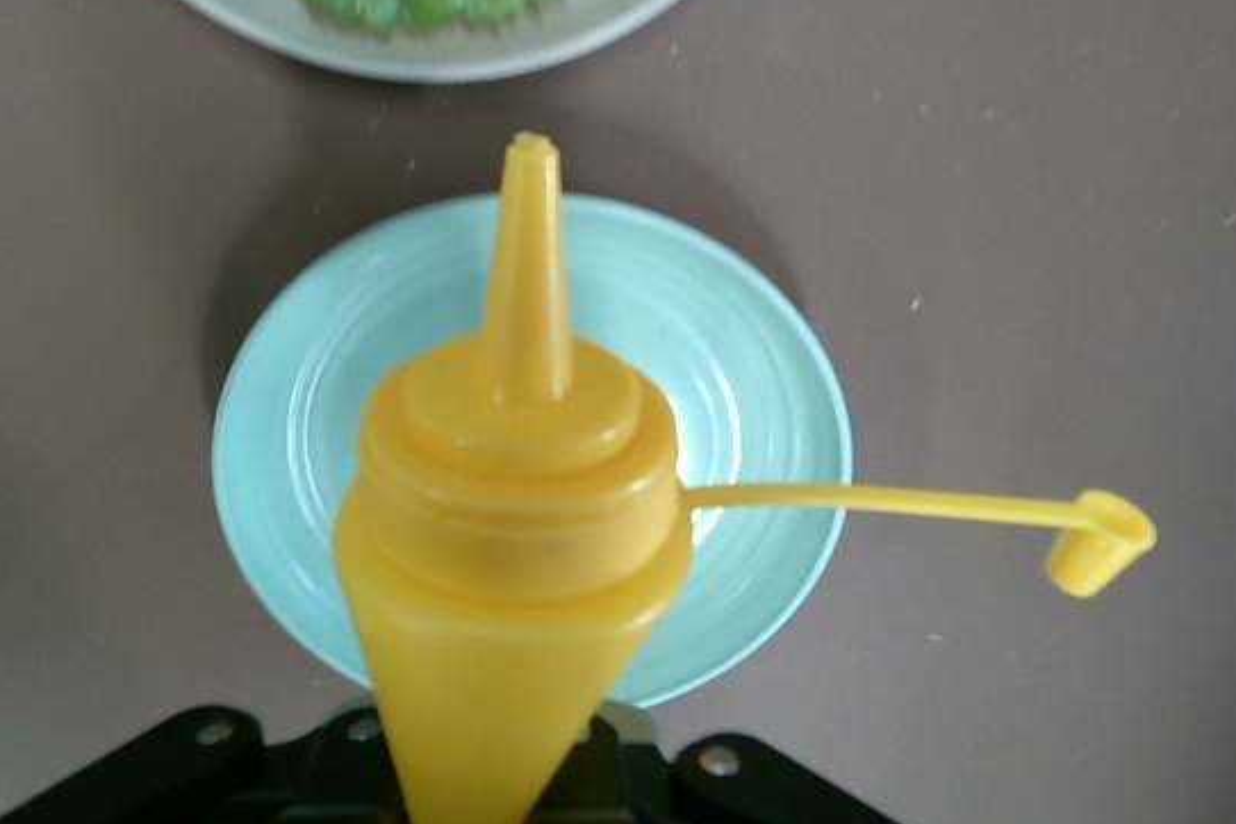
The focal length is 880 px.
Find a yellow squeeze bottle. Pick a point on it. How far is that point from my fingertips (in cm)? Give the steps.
Where the fingertips would meet: at (525, 665), depth ≈ 16.4 cm
Yellow squeeze bottle: at (515, 517), depth ≈ 9.2 cm
Ahead = object depth - fingertip depth = 9.2 - 16.4 = -7.2 cm
Right of the fingertips ≈ 0.4 cm
Down from the fingertips ≈ -4.2 cm
Straight-line distance = √(ahead² + right² + down²) = √((-7.2)² + 0.4² + (-4.2)²) = 8.3 cm
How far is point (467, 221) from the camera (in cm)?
24.3
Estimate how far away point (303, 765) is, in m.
0.11
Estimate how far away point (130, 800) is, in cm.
10.0
